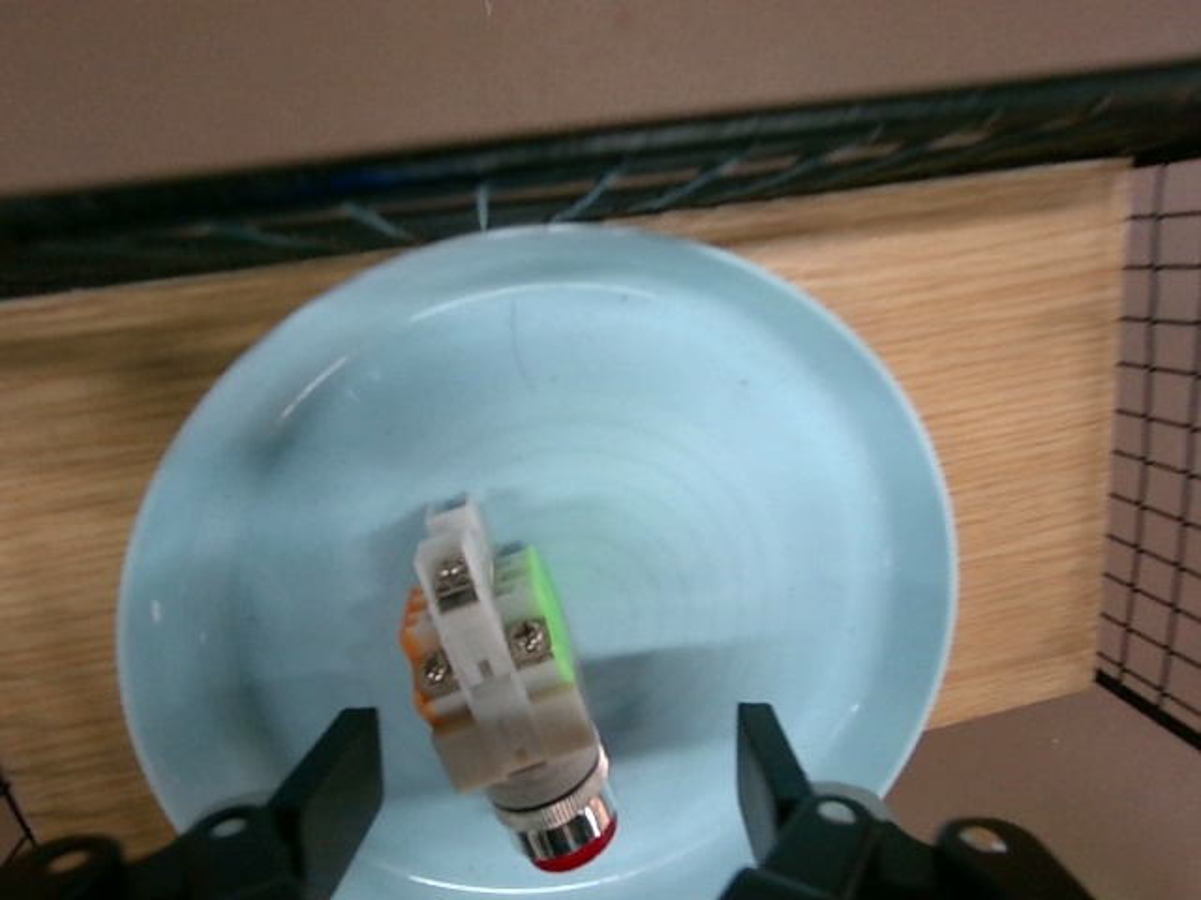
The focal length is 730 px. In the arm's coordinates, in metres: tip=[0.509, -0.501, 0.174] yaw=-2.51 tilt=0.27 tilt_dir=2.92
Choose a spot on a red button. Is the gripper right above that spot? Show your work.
Red button: pixel (500, 696)
Where the gripper would land: (560, 732)
Gap right in the picture ~ -0.013 m
Gap up in the picture ~ 0.023 m
Picture right, in the arm's axes = (cos(yaw), sin(yaw)) = (cos(-2.51), sin(-2.51)) = (-0.807, -0.590)
Picture up, in the arm's axes = (-sin(yaw), cos(yaw)) = (0.590, -0.807)
Move = gap right * picture right + gap up * picture up = -0.013 * (-0.807, -0.590) + 0.023 * (0.590, -0.807) = (0.024, -0.011) m
Goal = tip + move = (0.509, -0.501) + (0.024, -0.011) = (0.533, -0.512) m
Distance to move = sqrt(0.024**2 + (-0.011)**2) = 0.026 m
Lined up (within 0.02 m)? 0.026 >= 0.02, so no
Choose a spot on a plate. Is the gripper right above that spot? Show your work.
Plate: pixel (714, 413)
Where the gripper would land: (560, 732)
Gap right in the picture ~ 0.043 m
Gap up in the picture ~ 0.066 m
Picture right, in the arm's axes = (cos(yaw), sin(yaw)) = (cos(-2.51), sin(-2.51)) = (-0.807, -0.590)
Picture up, in the arm's axes = (-sin(yaw), cos(yaw)) = (0.590, -0.807)
Move = gap right * picture right + gap up * picture up = 0.043 * (-0.807, -0.590) + 0.066 * (0.590, -0.807) = (0.004, -0.079) m
Goal = tip + move = (0.509, -0.501) + (0.004, -0.079) = (0.513, -0.580) m
Distance to move = sqrt(0.004**2 + (-0.079)**2) = 0.079 m
Lined up (within 0.02 m)? 0.079 >= 0.02, so no
